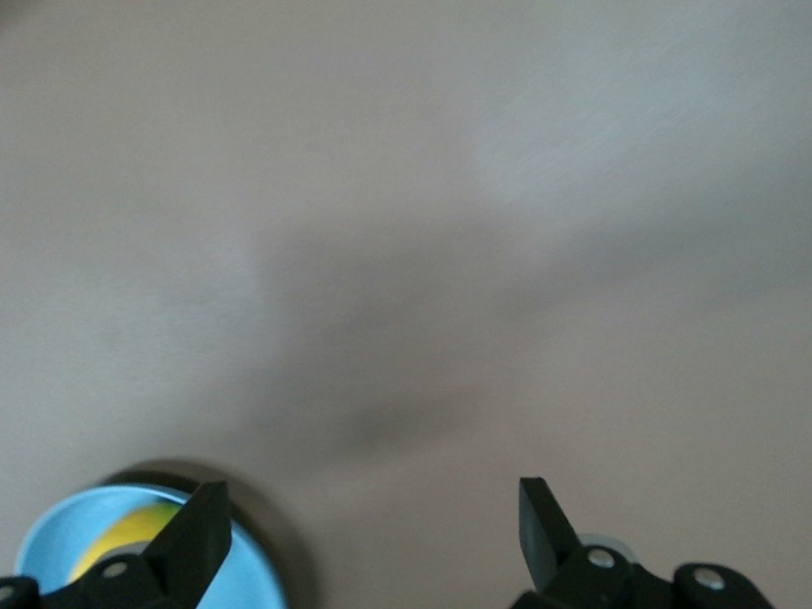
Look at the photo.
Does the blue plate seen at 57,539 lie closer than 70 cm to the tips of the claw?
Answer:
Yes
